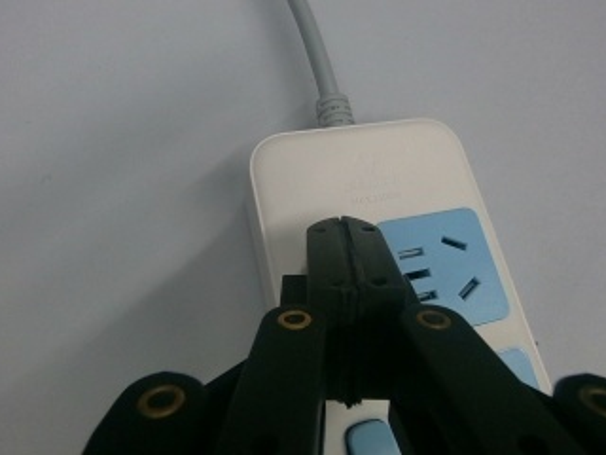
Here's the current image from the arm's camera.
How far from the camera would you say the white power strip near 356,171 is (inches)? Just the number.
5
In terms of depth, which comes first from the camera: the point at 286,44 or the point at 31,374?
point at 31,374
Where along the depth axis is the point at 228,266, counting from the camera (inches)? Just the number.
5
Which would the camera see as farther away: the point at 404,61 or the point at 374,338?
point at 404,61
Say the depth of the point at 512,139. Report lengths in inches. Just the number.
7
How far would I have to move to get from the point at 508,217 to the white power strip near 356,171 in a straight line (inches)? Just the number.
3
